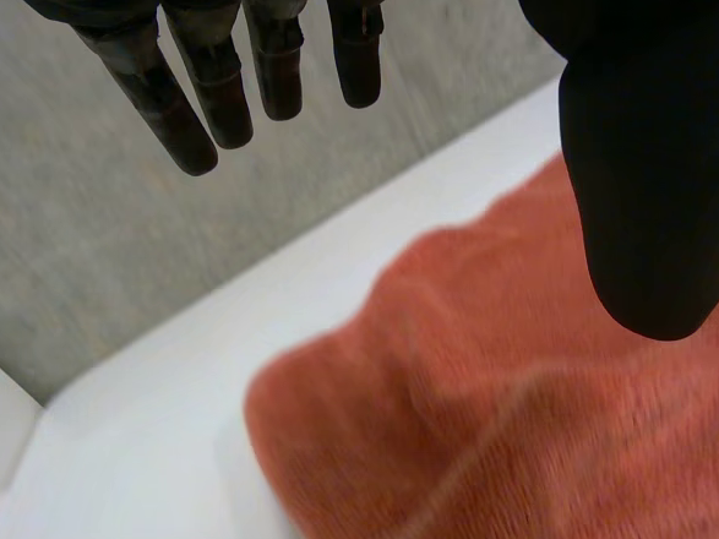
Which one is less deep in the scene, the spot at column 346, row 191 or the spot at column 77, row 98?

the spot at column 77, row 98

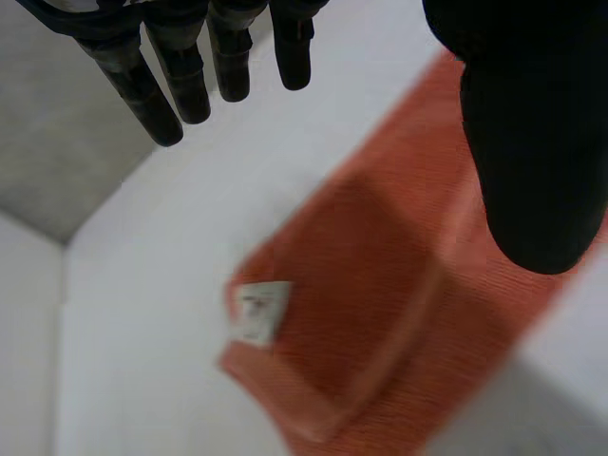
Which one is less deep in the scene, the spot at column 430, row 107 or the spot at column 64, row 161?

the spot at column 430, row 107

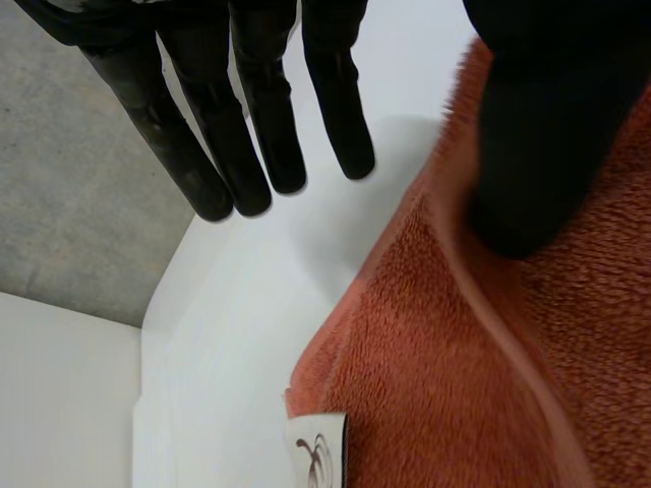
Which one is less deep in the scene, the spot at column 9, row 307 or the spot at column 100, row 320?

the spot at column 9, row 307

